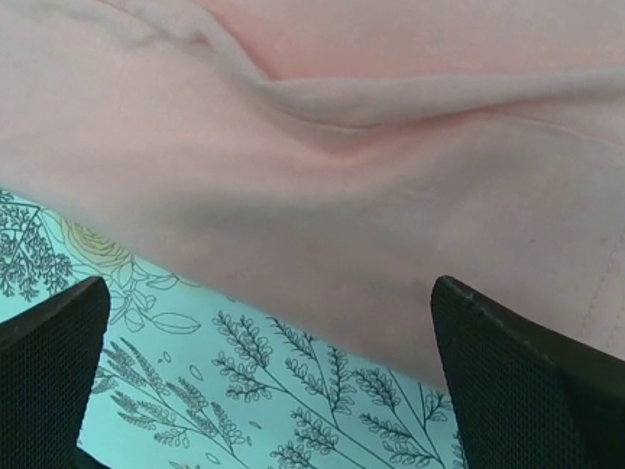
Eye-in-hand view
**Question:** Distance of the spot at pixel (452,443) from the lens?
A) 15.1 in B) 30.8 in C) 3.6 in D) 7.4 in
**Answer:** D

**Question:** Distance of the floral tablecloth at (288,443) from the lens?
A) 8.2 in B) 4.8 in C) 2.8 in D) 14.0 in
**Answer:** A

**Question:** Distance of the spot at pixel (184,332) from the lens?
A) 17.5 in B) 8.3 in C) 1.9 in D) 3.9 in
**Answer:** B

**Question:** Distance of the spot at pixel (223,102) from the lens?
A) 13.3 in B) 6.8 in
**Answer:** B

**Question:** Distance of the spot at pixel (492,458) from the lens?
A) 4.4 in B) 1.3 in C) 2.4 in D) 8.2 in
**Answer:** A

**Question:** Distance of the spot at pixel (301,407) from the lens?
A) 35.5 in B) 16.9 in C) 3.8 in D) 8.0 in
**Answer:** D

